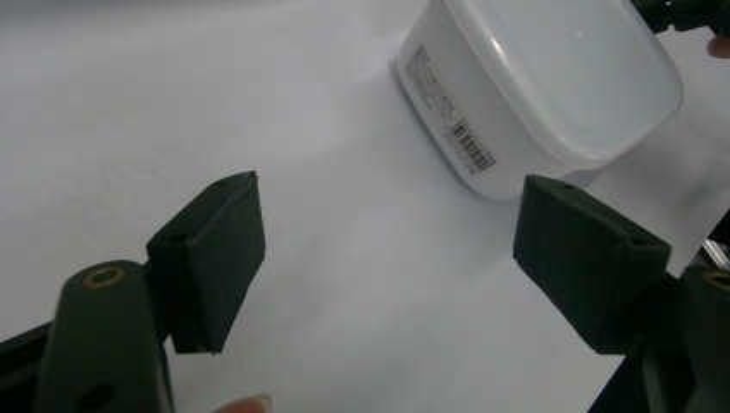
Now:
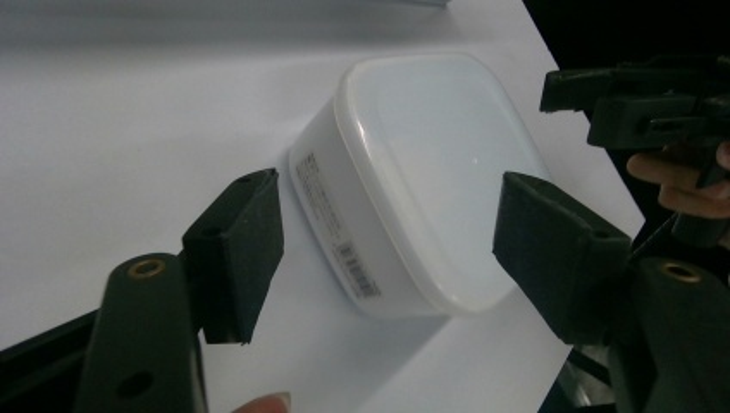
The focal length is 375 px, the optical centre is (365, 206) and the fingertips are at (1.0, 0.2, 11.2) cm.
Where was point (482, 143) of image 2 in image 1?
[584, 16]
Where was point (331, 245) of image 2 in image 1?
[443, 129]
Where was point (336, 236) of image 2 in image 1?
[449, 118]
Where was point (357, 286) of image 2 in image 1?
[471, 163]
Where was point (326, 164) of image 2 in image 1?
[436, 49]
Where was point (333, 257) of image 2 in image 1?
[445, 140]
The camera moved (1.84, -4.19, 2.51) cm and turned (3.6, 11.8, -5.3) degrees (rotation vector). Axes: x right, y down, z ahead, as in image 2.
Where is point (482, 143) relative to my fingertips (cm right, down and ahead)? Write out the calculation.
Match in image 1: (584, 16)
Lens distortion: small
Without the rotation = (584, 16) rotated by (-3.6, -11.8, 5.3) degrees = (499, 76)
Parallax in y = 76 − 143 = -67 px
Pixels from centre = 76 − 206 = -130 px
Depth = (focal length × move down − pixels from centre × move ahead) / parallax = (375 × (-4.19) − (-130) × 2.51) / (-67) = (-1571.25 − (-326.3)) / (-67) = -1244.95 / (-67) = 18.6 cm
Right of the camera = (x − centre x) × depth / focal length = (482 − 365) × 18.6 / 375 = 5.8 cm
Down from the camera = (y − centre y) × depth / focal length = (143 − 206) × 18.6 / 375 = -3.1 cm
From the fingertips = (right, down, depth) − fingertips = (5.8, -3.1, 18.6) − (1.0, 0.2, 11.2) = (4.8, -3.3, 7.4) cm
Is that point where the fingertips would close? no
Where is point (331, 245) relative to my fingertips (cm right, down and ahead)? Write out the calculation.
Match in image 1: (443, 129)
Lens distortion: small
Without the rotation = (443, 129) rotated by (-3.6, -11.8, 5.3) degrees = (370, 159)
Parallax in y = 159 − 245 = -86 px
Pixels from centre = 159 − 206 = -47 px
Depth = (focal length × move down − pixels from centre × move ahead) / parallax = (375 × (-4.19) − (-47) × 2.51) / (-86) = (-1571.25 − (-117.97)) / (-86) = -1453.28 / (-86) = 16.9 cm
Right of the camera = (x − centre x) × depth / focal length = (331 − 365) × 16.9 / 375 = -1.5 cm
Down from the camera = (y − centre y) × depth / focal length = (245 − 206) × 16.9 / 375 = 1.8 cm
From the fingertips = (right, down, depth) − fingertips = (-1.5, 1.8, 16.9) − (1.0, 0.2, 11.2) = (-2.5, 1.6, 5.7) cm
Is that point where the fingertips would close? no
